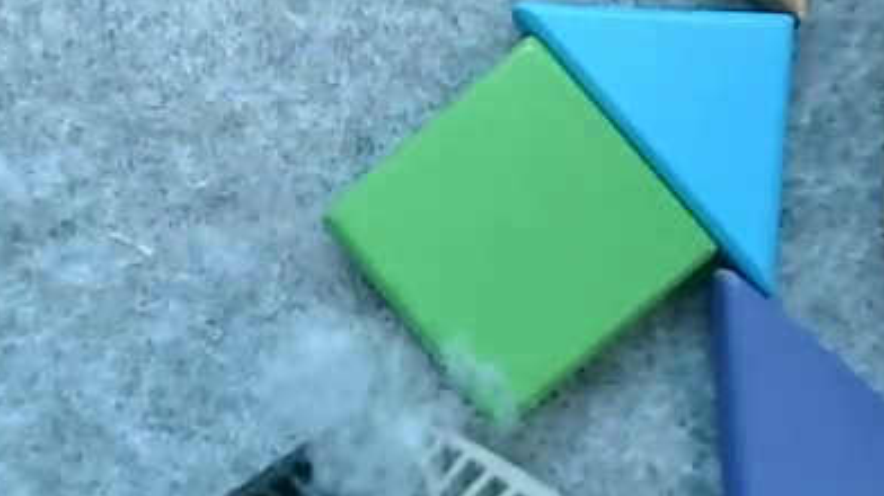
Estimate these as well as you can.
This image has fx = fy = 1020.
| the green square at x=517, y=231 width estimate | 3.4 cm |
